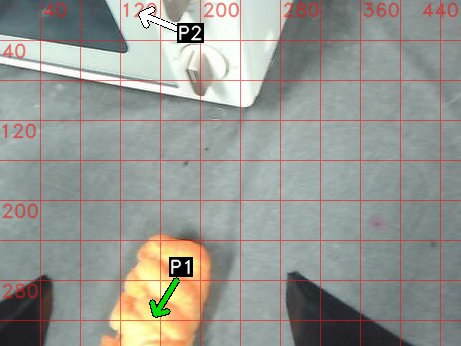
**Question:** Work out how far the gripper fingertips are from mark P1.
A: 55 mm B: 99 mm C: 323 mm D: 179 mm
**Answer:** D

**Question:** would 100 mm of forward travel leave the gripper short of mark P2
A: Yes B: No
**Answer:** A

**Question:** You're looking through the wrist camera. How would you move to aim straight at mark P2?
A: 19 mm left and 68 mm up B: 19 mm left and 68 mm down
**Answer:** A

